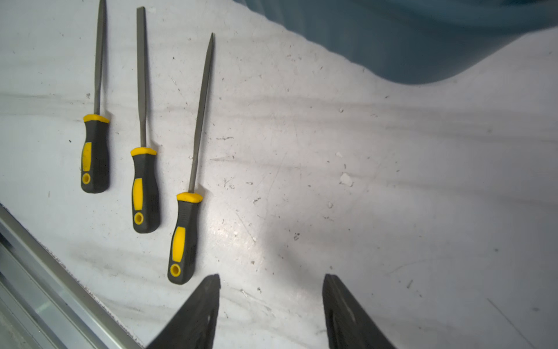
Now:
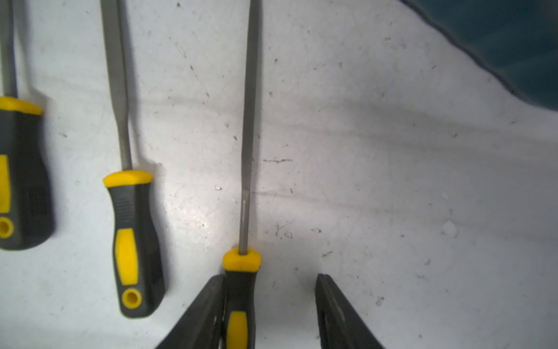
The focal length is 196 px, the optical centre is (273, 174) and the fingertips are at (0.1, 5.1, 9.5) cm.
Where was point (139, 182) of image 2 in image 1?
[147, 153]
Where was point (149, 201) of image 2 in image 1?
[154, 167]
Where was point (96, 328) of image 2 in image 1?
[123, 247]
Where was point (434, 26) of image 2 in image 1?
[317, 43]
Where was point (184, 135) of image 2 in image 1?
[174, 128]
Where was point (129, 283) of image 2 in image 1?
[138, 209]
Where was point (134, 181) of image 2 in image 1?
[145, 151]
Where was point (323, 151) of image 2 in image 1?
[252, 130]
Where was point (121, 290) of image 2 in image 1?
[134, 213]
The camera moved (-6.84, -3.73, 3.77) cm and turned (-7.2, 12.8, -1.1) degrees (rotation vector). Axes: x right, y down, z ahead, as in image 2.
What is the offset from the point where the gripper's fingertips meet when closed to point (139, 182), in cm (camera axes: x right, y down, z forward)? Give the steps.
Match in image 1: (147, 153)
Lens distortion: small
Without the rotation = (147, 153) rotated by (7.2, -12.8, 1.1) degrees = (69, 117)
Disparity in x = 69 - 139 = -70 px
Pixels from centre = 69 - 273 = -204 px
Depth = (focal length × move right - pixels from centre × move ahead) / disparity = (196 × (-6.84) - (-204) × 3.77) / (-70) = (-1340.64 - (-769.08)) / (-70) = -571.56 / (-70) = 8.2 cm
Right of the camera = (x - centre x) × depth / focal length = (139 - 273) × 8.2 / 196 = -5.6 cm
Down from the camera = (y - centre y) × depth / focal length = (182 - 174) × 8.2 / 196 = 0.3 cm
Offset = (right, down, depth) - fingertips = (-5.6, 0.3, 8.2) - (0.1, 5.1, 9.5) = (-5.7, -4.8, -1.3) cm
Is that point where the fingertips would close? no
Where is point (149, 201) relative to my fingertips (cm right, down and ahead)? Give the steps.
Match in image 1: (154, 167)
Lens distortion: small
Without the rotation = (154, 167) rotated by (7.2, -12.8, 1.1) degrees = (81, 135)
Disparity in x = 81 - 149 = -68 px
Pixels from centre = 81 - 273 = -192 px
Depth = (focal length × move right - pixels from centre × move ahead) / disparity = (196 × (-6.84) - (-192) × 3.77) / (-68) = (-1340.64 - (-723.84)) / (-68) = -616.8 / (-68) = 9.1 cm
Right of the camera = (x - centre x) × depth / focal length = (149 - 273) × 9.1 / 196 = -5.8 cm
Down from the camera = (y - centre y) × depth / focal length = (201 - 174) × 9.1 / 196 = 1.3 cm
Offset = (right, down, depth) - fingertips = (-5.8, 1.3, 9.1) - (0.1, 5.1, 9.5) = (-5.9, -3.8, -0.4) cm
Is that point where the fingertips would close? no
